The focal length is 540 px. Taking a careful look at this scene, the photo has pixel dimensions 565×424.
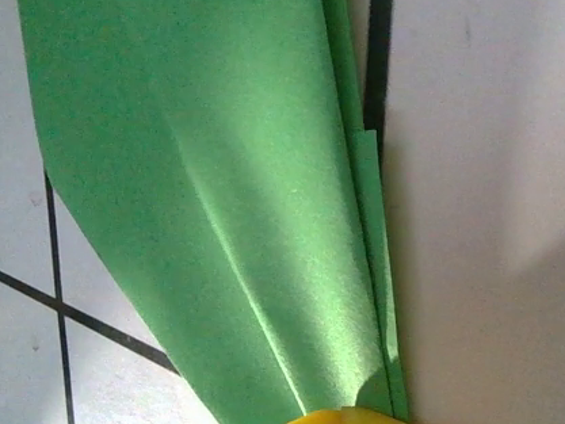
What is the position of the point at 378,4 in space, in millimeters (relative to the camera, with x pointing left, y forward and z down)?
(-14, 77, -29)

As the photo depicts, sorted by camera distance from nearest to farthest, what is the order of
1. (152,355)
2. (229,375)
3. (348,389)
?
(348,389) → (229,375) → (152,355)

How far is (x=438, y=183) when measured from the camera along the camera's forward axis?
0.075 m

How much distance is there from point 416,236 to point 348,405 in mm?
32

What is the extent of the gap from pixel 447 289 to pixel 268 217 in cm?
3.2

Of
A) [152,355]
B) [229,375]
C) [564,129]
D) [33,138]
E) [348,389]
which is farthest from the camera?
[33,138]

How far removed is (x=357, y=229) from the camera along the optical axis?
0.264 ft

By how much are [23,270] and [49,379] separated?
1.37 inches

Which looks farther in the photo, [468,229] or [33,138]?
[33,138]

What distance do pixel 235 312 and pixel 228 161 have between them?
3.0 cm

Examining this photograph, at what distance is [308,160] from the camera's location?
0.270 ft

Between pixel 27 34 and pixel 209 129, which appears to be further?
pixel 27 34

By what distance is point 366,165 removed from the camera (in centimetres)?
7.9

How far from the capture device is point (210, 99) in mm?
93

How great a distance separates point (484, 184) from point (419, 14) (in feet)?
0.082

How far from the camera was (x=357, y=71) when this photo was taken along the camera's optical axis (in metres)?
0.081

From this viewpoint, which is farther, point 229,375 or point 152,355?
point 152,355

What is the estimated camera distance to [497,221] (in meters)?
0.070

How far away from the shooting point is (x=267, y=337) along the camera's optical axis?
0.098 meters

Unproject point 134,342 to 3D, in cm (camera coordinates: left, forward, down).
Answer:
(3.6, 13.4, 3.2)

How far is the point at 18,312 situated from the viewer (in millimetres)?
175

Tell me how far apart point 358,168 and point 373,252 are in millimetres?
13

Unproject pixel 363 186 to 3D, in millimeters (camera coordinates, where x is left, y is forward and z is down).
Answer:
(-12, 80, -4)
